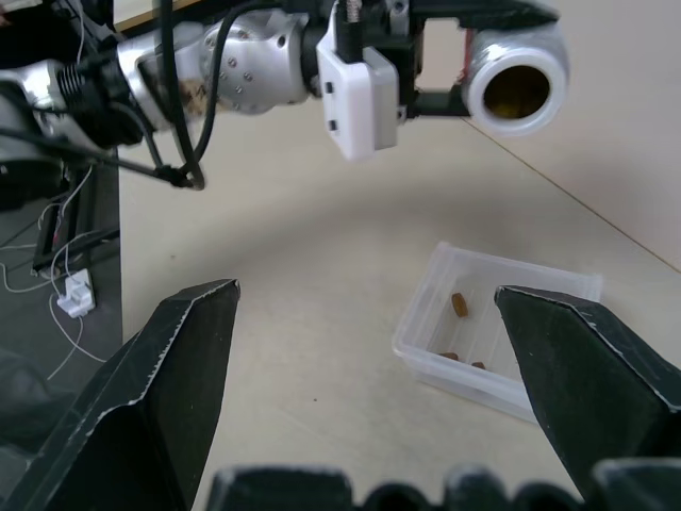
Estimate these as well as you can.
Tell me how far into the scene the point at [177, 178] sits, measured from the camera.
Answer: It's roughly 26.7 cm from the lens.
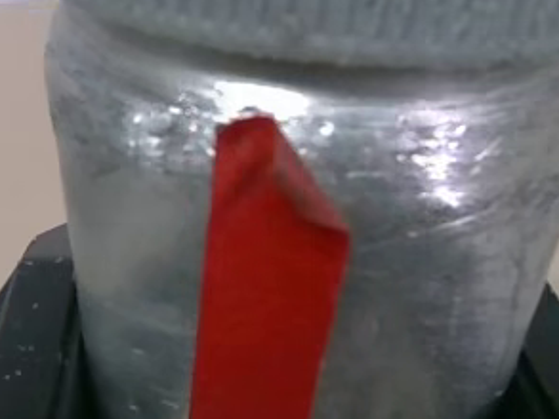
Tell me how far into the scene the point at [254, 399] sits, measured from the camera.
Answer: It's roughly 5.8 cm from the lens.
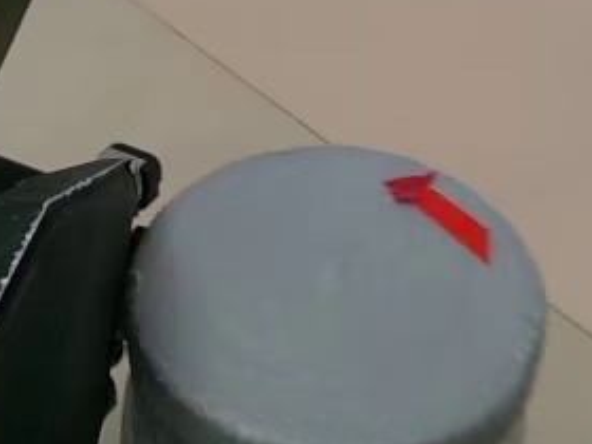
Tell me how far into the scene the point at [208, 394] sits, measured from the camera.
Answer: It's roughly 8.8 cm from the lens.
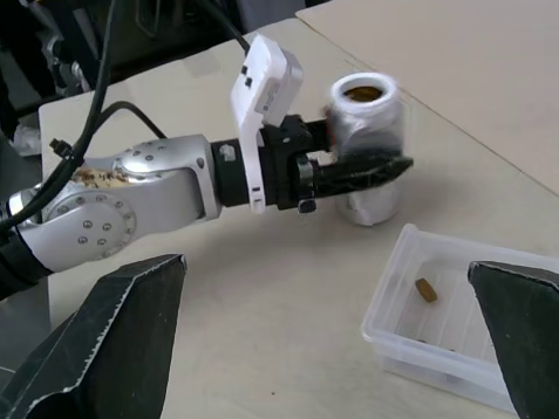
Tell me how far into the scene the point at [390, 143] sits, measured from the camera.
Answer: It's roughly 31.4 cm from the lens.
